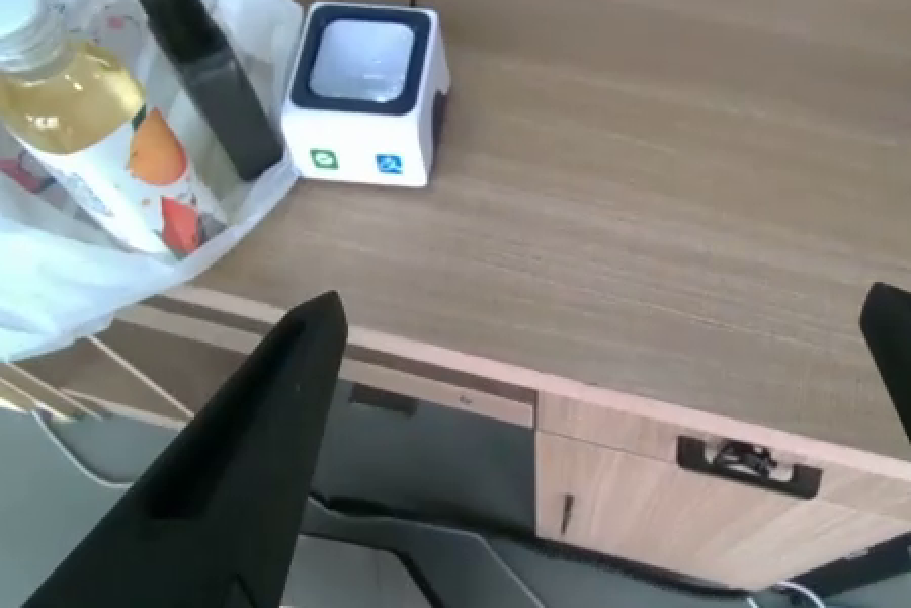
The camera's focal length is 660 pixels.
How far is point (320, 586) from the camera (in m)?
0.938
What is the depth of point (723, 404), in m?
0.432
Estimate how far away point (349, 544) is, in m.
1.030
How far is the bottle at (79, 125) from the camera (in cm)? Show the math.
Real span ≈ 6.2 cm
Opposite edges: (41, 162), (131, 77)
Span in the image = √((131 - 41)² + (162 - 77)²) = 124 px
Depth = focal length · real span / span in the image = 660 · 6.2 / 124 = 33.0 cm
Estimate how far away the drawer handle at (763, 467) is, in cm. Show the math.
Real span ≈ 10.9 cm
Opposite edges: (676, 446), (818, 481)
Span in the image = √((818 - 676)² + (481 - 446)²) = 146 px
Depth = focal length · real span / span in the image = 660 · 10.9 / 146 = 49.3 cm
